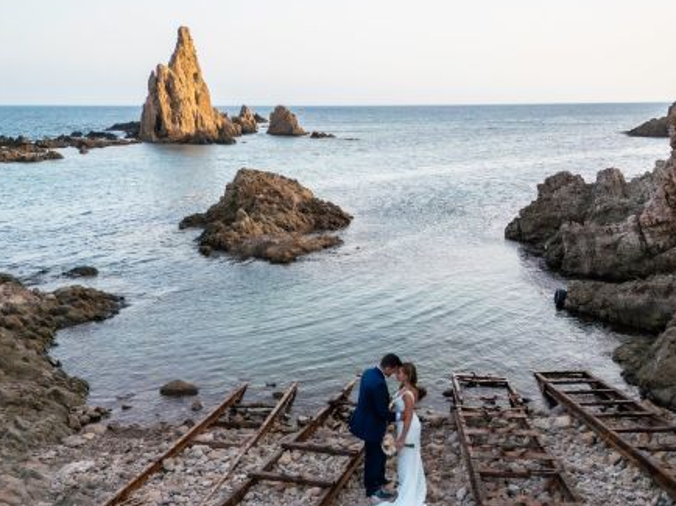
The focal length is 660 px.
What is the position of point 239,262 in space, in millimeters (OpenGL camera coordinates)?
(-4663, -452, -31937)

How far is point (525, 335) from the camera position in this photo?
20663mm

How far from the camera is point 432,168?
241 ft

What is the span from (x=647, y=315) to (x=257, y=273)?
16.4m

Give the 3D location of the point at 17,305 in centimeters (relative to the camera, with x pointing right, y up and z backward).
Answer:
(-1042, -174, -2253)

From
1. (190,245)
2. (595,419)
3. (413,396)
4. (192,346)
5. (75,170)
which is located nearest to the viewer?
(413,396)

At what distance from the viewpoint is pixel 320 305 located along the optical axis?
24.1 meters

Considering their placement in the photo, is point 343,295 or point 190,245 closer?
point 343,295

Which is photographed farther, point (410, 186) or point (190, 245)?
point (410, 186)

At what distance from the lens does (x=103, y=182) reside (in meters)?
65.1

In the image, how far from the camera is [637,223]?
2542 cm

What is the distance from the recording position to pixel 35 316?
22.2 meters

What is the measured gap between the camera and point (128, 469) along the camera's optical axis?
12.0 meters

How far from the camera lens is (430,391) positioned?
1650cm

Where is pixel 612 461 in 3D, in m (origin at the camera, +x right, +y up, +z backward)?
(4.80, -3.64, -11.12)

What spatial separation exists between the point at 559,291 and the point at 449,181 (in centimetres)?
3961

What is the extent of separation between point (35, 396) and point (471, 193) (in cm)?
4335

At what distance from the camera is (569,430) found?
13029 millimetres

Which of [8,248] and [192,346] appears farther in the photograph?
[8,248]

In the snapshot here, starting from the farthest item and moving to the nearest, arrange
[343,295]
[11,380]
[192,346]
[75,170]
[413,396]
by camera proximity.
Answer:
1. [75,170]
2. [343,295]
3. [192,346]
4. [11,380]
5. [413,396]

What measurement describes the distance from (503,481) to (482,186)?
49.7 meters

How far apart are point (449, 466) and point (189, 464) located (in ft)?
15.3

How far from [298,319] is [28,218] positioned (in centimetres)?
3057
